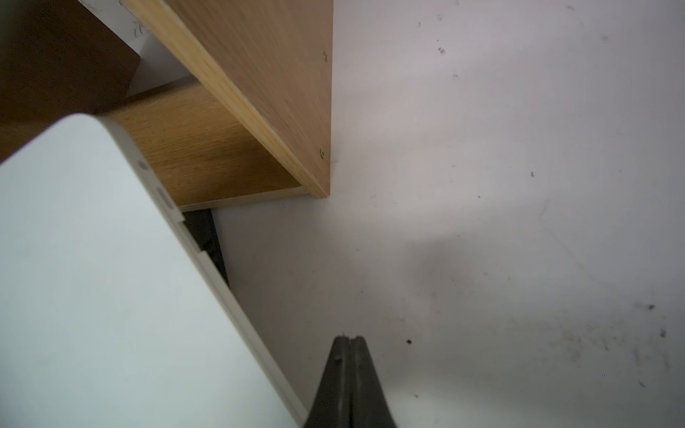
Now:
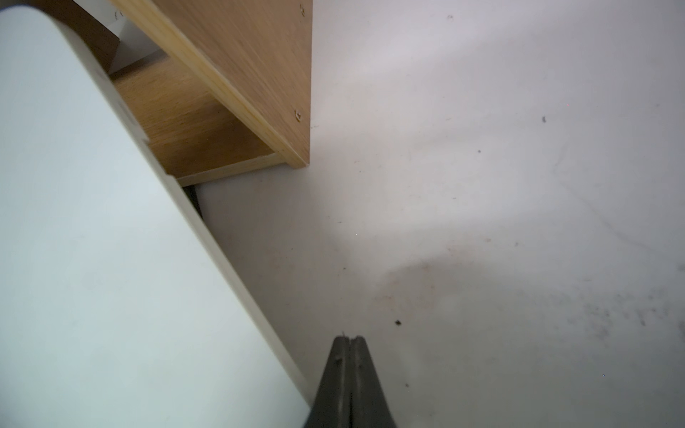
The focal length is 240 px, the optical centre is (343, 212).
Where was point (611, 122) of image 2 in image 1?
[585, 182]
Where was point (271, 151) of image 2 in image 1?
[298, 184]
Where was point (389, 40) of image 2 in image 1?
[402, 90]
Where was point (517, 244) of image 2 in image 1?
[509, 278]
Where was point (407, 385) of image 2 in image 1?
[416, 396]
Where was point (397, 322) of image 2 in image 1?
[408, 341]
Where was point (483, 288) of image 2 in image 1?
[481, 314]
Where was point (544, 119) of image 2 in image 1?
[532, 174]
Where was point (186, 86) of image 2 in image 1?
[215, 114]
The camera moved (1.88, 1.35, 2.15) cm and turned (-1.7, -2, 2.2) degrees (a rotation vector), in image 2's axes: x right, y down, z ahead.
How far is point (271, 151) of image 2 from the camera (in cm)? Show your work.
In image 1: (298, 184)
Lens distortion: small
With the camera's turn undone = (298, 184) rotated by (1.7, 2, -2.2) degrees = (305, 179)
Shift in x = 305 - 271 = 34 px
Pixels from centre = 305 - 343 = -38 px
Depth = (focal length * move right - pixels from centre * move ahead) / shift = (240 * 1.88 - (-38) * 2.15) / 34 = (451.2 - (-81.7)) / 34 = 532.9 / 34 = 15.7 cm
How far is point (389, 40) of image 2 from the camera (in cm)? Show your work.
In image 1: (402, 90)
Lens distortion: small, but non-square pixels can throw off triangulation
Depth by eye ~ 17.4 cm
